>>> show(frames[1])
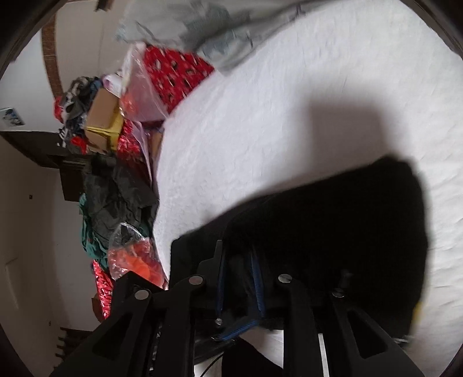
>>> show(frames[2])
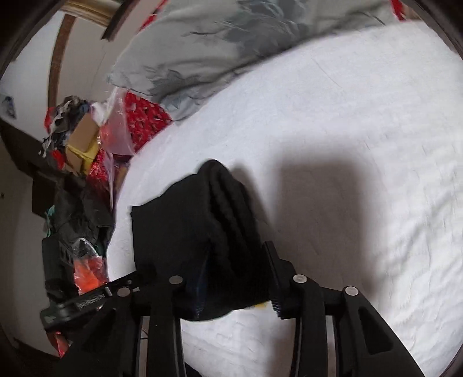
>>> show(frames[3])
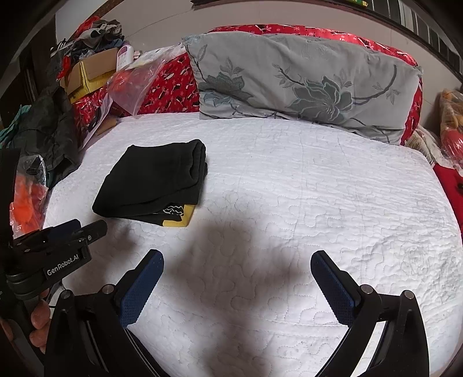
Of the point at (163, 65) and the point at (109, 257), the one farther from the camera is the point at (163, 65).
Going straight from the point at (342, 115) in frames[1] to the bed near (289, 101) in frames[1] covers 0.066 metres.
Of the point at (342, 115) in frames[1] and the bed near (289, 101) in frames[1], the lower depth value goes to the point at (342, 115) in frames[1].
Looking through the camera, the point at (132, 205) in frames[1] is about 0.547 metres away.
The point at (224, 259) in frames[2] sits 0.121 metres from the camera.
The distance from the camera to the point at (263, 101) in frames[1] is 0.199 metres.
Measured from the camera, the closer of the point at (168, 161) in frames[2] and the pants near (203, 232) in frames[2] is the pants near (203, 232) in frames[2].
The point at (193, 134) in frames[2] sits 0.314 metres from the camera.
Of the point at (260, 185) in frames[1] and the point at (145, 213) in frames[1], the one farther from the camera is the point at (145, 213) in frames[1].
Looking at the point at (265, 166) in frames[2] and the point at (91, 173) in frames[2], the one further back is the point at (91, 173) in frames[2].
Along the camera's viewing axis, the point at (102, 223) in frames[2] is 0.522 metres out.
